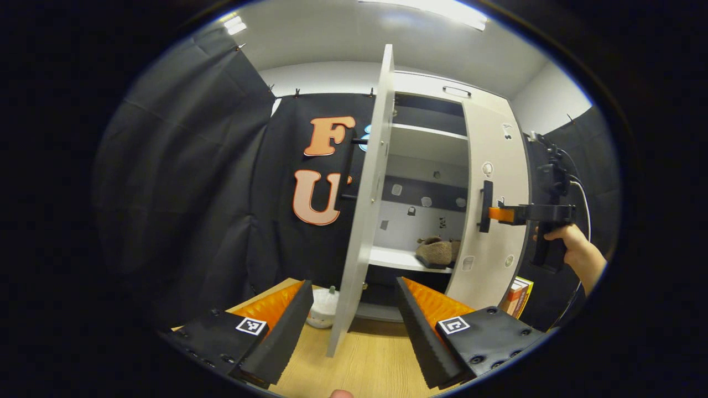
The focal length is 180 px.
Question: How far off is the spot at pixel (302, 147) from whoever took this picture?
A) 1029 millimetres
B) 704 millimetres
Answer: A

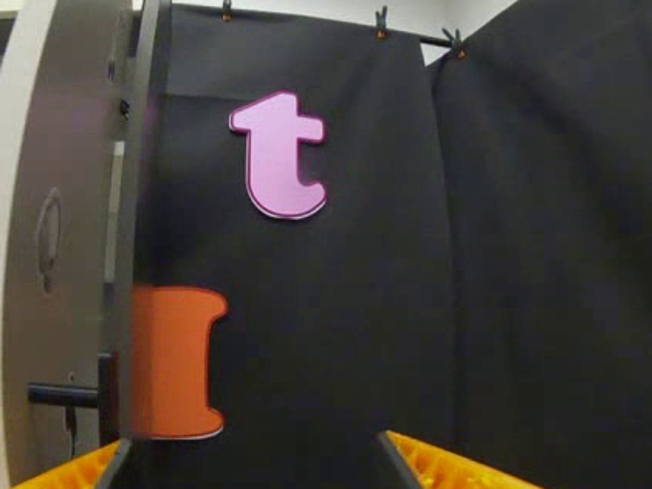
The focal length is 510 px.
Question: How far off is the spot at pixel (621, 0) from whoever took this picture?
A) 326 millimetres
B) 168 millimetres
C) 635 millimetres
Answer: C

